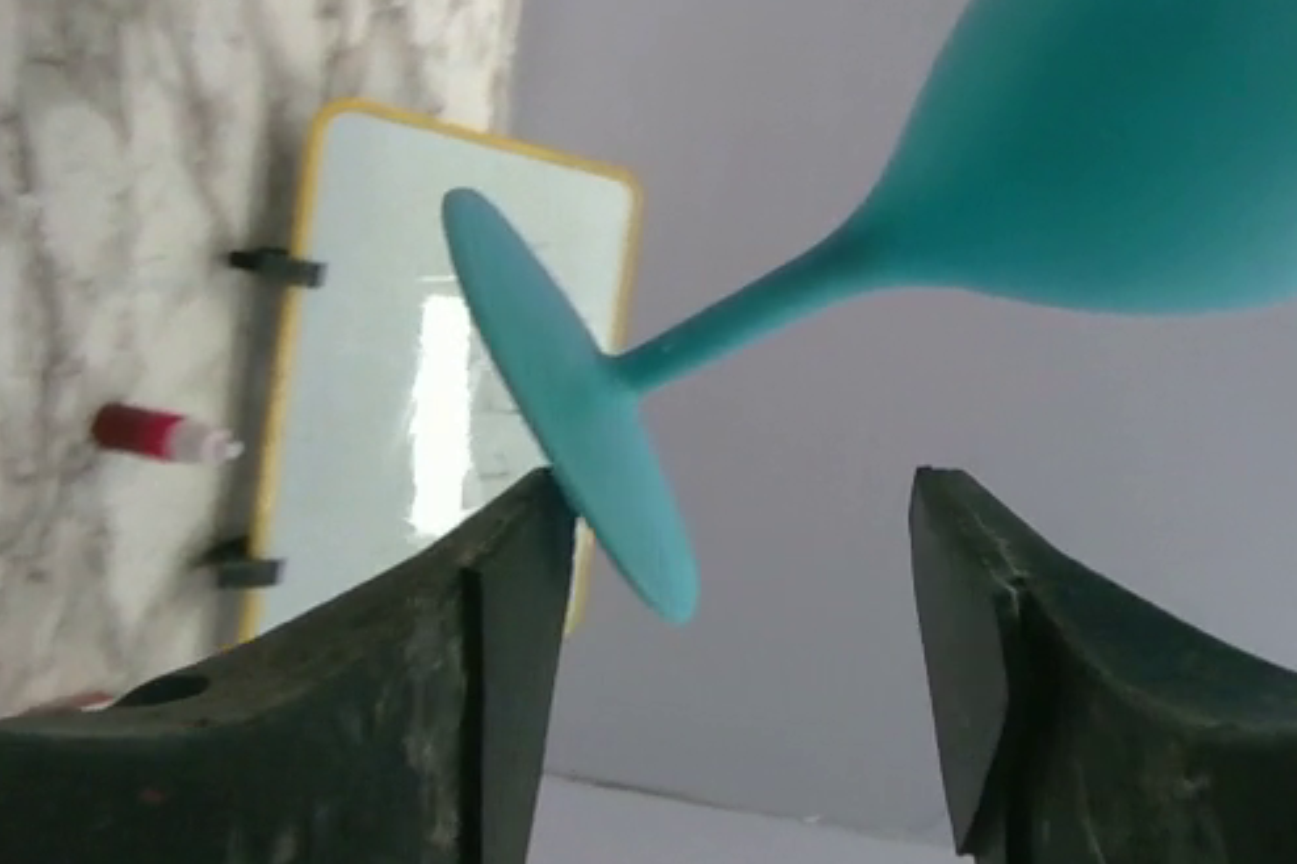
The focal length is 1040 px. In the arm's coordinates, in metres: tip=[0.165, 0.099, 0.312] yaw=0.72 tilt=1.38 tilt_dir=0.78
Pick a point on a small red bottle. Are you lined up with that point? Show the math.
Small red bottle: at (150, 434)
Spot straight below the gripper: (632, 464)
Gap right in the picture ≈ 0.126 m (as if seen from straight overhead; perspective puts the point's pixel left of the landing spot)
Gap up in the picture ≈ -0.206 m (as if seen from straight overhead; perspective puts the point's pixel above the landing spot)
Picture right, in the arm's axes = (cos(yaw), sin(yaw)) = (cos(0.72), sin(0.72)) = (0.752, 0.659)
Picture up, in the arm's axes = (-sin(yaw), cos(yaw)) = (-0.659, 0.752)
Move = gap right * picture right + gap up * picture up = 0.126 * (0.752, 0.659) + (-0.206) * (-0.659, 0.752) = (0.231, -0.072) m
Target = tip + move = (0.165, 0.099) + (0.231, -0.072) = (0.396, 0.027) m
Distance to move = sqrt(0.231^2 + (-0.072)^2) = 0.242 m
Lined up (within 0.02 m)? 0.242 >= 0.02, so no
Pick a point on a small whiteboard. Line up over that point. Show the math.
Small whiteboard: at (397, 429)
Spot straight below the gripper: (632, 464)
Gap right in the picture ≈ 0.219 m (as if seen from straight overhead; perspective puts the point's pixel left of the landing spot)
Gap up in the picture ≈ -0.308 m (as if seen from straight overhead; perspective puts the point's pixel above the landing spot)
Picture right, in the arm's axes = (cos(yaw), sin(yaw)) = (cos(0.72), sin(0.72)) = (0.752, 0.659)
Picture up, in the arm's axes = (-sin(yaw), cos(yaw)) = (-0.659, 0.752)
Move = gap right * picture right + gap up * picture up = 0.219 * (0.752, 0.659) + (-0.308) * (-0.659, 0.752) = (0.368, -0.087) m
Target = tip + move = (0.165, 0.099) + (0.368, -0.087) = (0.533, 0.012) m
Distance to move = sqrt(0.368^2 + (-0.087)^2) = 0.378 m
Already lined up (within 0.02 m)? 0.378 >= 0.02, so no
